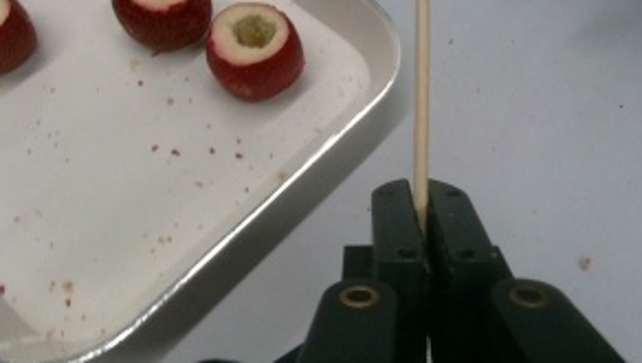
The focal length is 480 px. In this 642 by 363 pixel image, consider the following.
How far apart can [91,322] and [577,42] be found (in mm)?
193

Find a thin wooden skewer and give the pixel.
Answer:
[423,62]

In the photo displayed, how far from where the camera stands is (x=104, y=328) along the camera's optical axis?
134 mm

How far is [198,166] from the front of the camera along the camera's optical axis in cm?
15.5

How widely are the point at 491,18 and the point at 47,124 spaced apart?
0.539ft

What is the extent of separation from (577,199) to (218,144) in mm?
119

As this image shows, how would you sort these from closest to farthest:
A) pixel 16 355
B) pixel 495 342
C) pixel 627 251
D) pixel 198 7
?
1. pixel 495 342
2. pixel 16 355
3. pixel 627 251
4. pixel 198 7

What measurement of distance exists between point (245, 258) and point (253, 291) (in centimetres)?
1.0

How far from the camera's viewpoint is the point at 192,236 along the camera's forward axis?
0.477 ft

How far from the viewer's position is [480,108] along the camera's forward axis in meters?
0.17

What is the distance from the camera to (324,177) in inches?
6.17

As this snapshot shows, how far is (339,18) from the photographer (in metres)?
0.18

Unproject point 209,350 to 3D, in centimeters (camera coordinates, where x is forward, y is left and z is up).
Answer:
(13.4, 3.0, -4.7)

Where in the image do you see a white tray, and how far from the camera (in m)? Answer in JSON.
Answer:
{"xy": [280, 148], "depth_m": 0.158}

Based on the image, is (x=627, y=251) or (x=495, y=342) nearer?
(x=495, y=342)

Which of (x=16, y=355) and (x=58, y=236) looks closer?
(x=16, y=355)

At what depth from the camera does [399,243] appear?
0.08 metres

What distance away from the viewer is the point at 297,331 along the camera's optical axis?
0.14 m

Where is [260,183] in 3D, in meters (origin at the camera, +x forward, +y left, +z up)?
(0.153, 0.019, -0.001)
